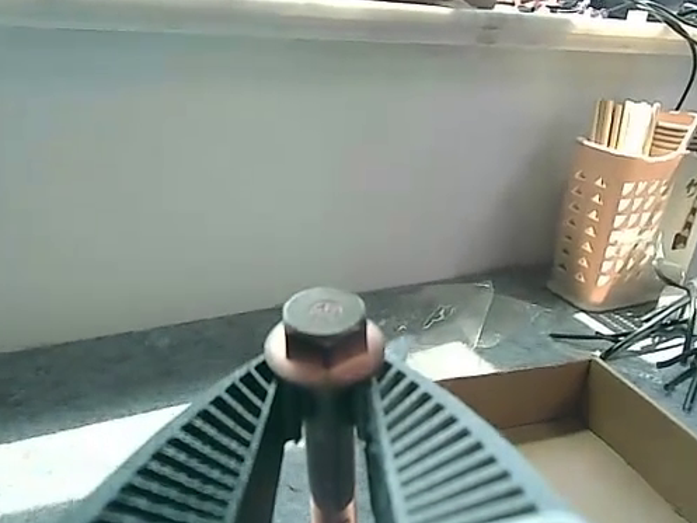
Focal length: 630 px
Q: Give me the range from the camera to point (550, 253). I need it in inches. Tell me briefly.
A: The z-distance from the camera to point (550, 253) is 29.1 in.
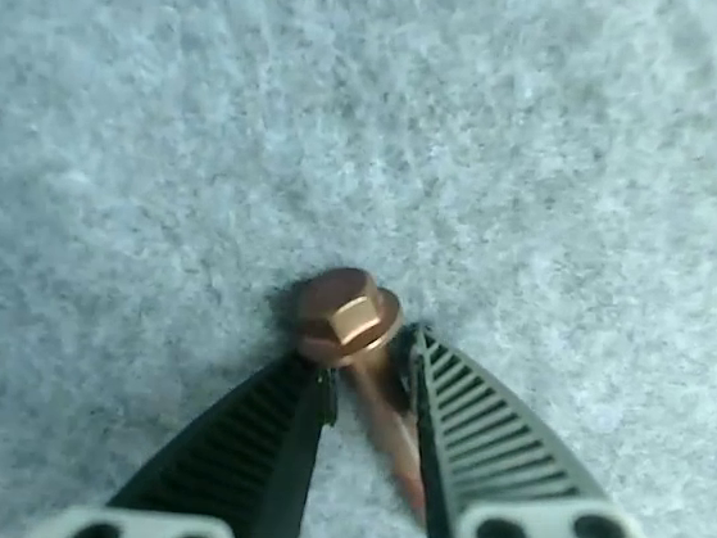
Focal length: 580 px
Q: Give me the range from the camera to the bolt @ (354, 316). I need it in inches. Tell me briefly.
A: The z-distance from the camera to the bolt @ (354, 316) is 4.1 in.
